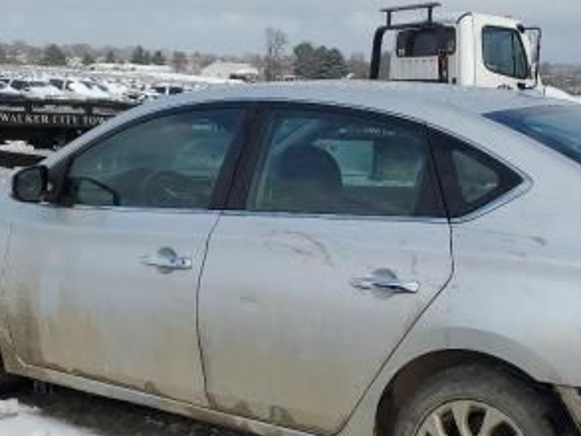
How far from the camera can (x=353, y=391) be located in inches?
139

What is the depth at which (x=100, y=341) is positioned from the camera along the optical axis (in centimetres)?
434

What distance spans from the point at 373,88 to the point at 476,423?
1.43 metres

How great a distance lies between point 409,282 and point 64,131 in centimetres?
916

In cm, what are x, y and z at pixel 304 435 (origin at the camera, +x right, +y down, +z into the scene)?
(5, 82, 374)

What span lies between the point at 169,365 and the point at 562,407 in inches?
66.2

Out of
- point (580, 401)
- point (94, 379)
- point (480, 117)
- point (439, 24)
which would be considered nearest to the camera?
point (580, 401)

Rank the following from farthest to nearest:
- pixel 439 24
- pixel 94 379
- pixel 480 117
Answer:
1. pixel 439 24
2. pixel 94 379
3. pixel 480 117

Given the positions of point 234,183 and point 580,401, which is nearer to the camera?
point 580,401

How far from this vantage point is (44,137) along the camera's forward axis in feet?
40.3

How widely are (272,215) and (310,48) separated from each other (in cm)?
3002

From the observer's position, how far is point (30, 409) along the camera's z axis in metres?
4.87

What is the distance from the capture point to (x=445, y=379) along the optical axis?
130 inches

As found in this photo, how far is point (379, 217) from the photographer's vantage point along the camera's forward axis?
356cm

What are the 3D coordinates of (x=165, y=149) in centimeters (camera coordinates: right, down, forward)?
(-52, -29, 441)

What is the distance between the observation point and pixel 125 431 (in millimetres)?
4655

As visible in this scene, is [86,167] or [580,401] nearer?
[580,401]

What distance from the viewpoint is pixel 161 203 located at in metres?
4.30

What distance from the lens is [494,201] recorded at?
3.32 m

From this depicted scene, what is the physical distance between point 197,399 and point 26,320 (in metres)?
1.05

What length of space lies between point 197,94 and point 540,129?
1.56 meters

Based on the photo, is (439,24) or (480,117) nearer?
(480,117)

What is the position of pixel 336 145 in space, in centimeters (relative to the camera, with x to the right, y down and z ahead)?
(17, -27, 383)
